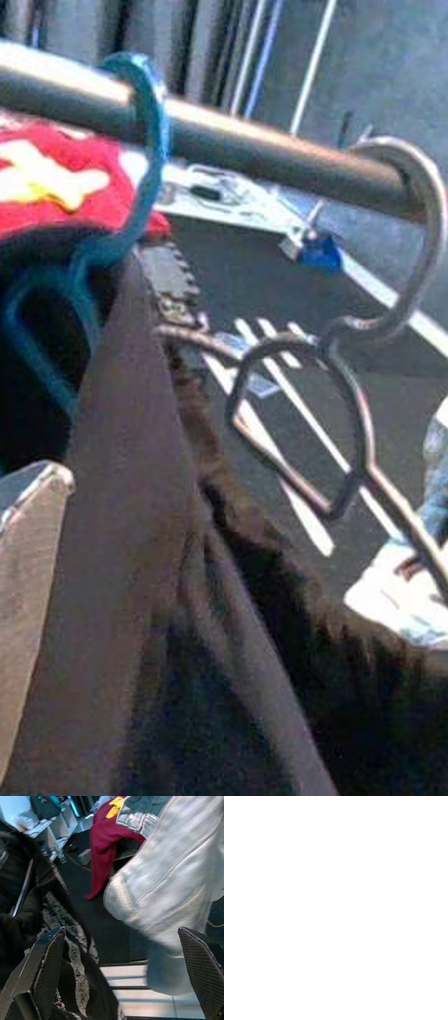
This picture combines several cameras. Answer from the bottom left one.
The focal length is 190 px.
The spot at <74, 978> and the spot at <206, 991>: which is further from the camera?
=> the spot at <74, 978>
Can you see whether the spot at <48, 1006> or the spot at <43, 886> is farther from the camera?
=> the spot at <43, 886>
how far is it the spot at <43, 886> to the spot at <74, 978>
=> 15.9 cm
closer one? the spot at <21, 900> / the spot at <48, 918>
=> the spot at <21, 900>
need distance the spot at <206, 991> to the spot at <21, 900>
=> 23.7 cm
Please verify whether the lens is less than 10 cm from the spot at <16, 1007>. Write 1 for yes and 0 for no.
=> 1
